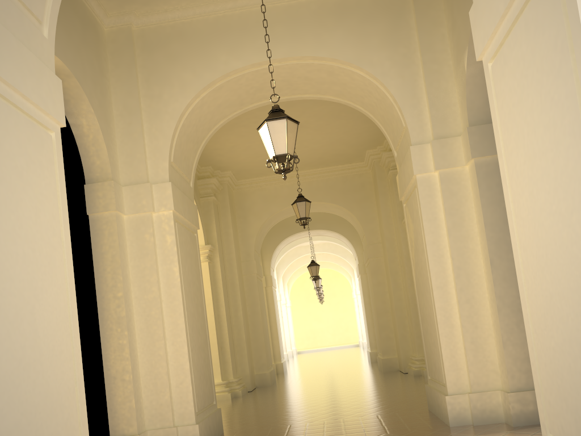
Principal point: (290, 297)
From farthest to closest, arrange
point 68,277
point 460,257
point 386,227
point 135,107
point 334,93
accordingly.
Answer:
1. point 386,227
2. point 334,93
3. point 135,107
4. point 460,257
5. point 68,277

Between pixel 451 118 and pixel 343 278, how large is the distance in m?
35.3

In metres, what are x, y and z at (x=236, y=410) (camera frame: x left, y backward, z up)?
(1.20, -11.04, -2.52)

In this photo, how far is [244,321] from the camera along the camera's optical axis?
49.1 ft

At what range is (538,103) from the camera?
126 inches

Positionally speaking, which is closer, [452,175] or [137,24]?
[452,175]

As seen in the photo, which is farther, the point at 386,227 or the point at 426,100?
the point at 386,227

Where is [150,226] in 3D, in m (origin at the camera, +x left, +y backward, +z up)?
(2.06, -7.30, 1.04)

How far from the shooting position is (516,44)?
3.41m

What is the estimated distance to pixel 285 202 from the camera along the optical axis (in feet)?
52.2

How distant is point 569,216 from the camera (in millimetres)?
2990

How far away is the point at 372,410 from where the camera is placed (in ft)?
29.1

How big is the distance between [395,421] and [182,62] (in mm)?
6366

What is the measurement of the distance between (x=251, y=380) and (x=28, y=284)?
1158cm

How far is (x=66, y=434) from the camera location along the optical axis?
12.4 ft

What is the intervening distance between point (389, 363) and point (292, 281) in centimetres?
2227

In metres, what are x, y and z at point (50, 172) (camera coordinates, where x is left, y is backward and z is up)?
(1.95, -4.04, 1.02)

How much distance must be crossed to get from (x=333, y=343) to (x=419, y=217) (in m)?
35.1

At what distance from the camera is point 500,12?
3.51m

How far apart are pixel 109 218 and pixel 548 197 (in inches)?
225

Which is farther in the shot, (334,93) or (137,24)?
(334,93)

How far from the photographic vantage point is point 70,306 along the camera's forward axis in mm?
4092

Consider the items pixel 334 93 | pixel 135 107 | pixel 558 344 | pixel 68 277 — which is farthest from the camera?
pixel 334 93
